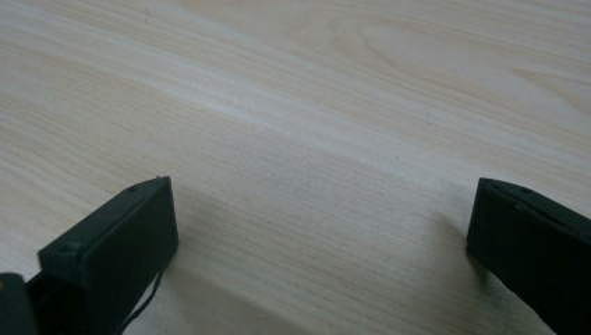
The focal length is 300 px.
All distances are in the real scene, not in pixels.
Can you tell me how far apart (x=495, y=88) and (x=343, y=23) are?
0.242 ft

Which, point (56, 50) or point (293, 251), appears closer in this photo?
point (293, 251)

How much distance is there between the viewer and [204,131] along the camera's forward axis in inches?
4.62

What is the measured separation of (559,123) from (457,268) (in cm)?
7.7

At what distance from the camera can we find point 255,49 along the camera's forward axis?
13.8 cm

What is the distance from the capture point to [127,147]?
114 mm

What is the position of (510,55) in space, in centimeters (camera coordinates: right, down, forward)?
(9.8, -5.1, 13.7)

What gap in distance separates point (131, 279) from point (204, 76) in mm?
91

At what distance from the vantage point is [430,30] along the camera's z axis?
0.473 feet

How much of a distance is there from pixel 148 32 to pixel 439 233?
151 millimetres

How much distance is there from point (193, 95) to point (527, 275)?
0.12 metres

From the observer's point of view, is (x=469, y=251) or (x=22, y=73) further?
(x=22, y=73)

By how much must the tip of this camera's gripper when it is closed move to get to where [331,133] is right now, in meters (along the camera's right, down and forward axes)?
(0.005, -0.020, 0.005)

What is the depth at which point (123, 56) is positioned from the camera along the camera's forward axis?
0.14m

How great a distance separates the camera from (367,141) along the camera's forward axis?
0.12m

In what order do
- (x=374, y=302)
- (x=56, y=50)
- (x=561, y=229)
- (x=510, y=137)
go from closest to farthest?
(x=561, y=229)
(x=374, y=302)
(x=510, y=137)
(x=56, y=50)

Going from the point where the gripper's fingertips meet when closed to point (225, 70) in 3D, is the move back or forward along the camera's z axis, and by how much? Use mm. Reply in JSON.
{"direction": "forward", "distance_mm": 19}

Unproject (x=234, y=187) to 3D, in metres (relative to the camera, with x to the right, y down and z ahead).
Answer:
(-0.021, 0.007, 0.107)

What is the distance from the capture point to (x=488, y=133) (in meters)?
0.12

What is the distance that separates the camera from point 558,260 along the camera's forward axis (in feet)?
0.20

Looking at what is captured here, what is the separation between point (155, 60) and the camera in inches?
5.28

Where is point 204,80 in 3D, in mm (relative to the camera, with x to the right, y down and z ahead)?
(-39, -37, 129)

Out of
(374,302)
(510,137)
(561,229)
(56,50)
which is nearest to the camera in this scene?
(561,229)

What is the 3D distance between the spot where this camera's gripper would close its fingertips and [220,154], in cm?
3.8

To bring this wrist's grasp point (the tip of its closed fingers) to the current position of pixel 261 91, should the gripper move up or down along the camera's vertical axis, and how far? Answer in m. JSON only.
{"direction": "up", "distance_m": 0.038}

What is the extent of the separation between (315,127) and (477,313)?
0.08m

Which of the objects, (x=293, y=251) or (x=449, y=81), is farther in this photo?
(x=449, y=81)
